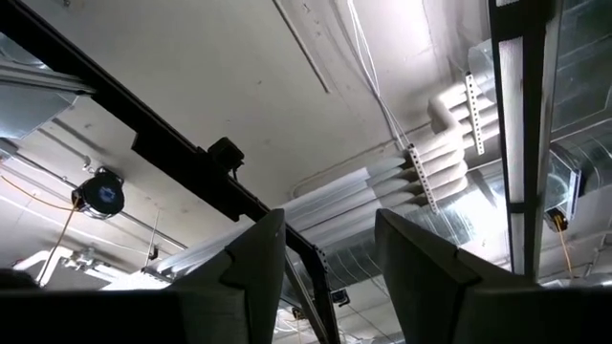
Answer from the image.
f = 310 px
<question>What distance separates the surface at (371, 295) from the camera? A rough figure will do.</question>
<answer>The image puts the surface at (371, 295) at a depth of 439 centimeters.</answer>
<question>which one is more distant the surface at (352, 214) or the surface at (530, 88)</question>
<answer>Measured from the camera, the farther of the surface at (352, 214) and the surface at (530, 88) is the surface at (352, 214).</answer>
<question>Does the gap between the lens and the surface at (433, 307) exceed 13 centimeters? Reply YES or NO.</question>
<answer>NO</answer>
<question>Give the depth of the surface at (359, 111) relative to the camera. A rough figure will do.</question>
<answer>By my estimate, the surface at (359, 111) is 223 centimeters from the camera.</answer>
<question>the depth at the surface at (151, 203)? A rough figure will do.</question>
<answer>The scene depth at the surface at (151, 203) is 258 centimeters.</answer>
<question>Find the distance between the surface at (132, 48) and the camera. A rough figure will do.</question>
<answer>The depth of the surface at (132, 48) is 172 centimeters.</answer>
